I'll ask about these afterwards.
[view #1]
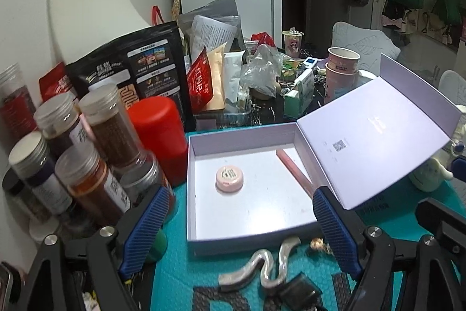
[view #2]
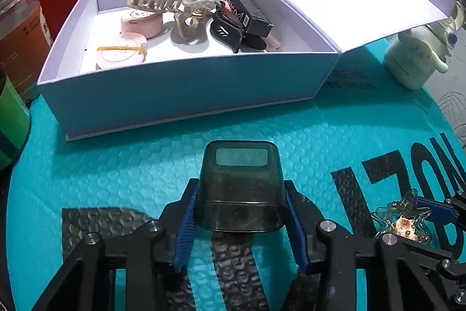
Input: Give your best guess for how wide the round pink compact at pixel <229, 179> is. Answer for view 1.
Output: That'd be about 2 in.
